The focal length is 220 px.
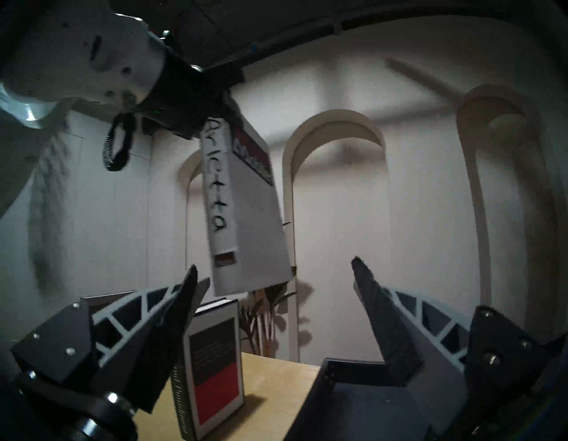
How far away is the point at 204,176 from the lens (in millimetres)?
268

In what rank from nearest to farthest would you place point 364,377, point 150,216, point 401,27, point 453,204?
1. point 364,377
2. point 453,204
3. point 401,27
4. point 150,216

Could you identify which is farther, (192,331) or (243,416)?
(243,416)

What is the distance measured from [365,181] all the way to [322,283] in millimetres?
886

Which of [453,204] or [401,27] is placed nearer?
[453,204]

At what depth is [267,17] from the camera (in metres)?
2.988

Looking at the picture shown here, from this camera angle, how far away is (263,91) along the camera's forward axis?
193.4cm

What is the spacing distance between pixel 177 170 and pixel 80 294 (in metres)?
1.527

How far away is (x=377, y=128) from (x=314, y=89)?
25.71 inches

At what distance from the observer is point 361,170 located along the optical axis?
168.4cm

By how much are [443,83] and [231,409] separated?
210.0 cm

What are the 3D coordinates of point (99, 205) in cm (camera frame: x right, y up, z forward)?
(-177.6, 15.5, 188.6)

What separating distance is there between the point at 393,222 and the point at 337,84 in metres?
1.178

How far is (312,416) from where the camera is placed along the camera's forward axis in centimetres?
32.6

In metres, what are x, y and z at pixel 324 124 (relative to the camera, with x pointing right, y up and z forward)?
(0.381, 0.852, 1.852)

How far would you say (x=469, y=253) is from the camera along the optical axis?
116.5cm

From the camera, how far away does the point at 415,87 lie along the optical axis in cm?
138.2

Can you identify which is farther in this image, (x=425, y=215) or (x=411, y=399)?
(x=425, y=215)

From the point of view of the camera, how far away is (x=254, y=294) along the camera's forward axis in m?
1.643

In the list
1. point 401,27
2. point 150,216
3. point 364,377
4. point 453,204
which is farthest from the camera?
point 150,216

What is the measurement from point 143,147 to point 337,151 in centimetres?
219.6

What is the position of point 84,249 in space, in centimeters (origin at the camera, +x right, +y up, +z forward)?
(-180.7, -25.6, 171.9)

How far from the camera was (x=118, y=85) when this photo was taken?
0.478 ft
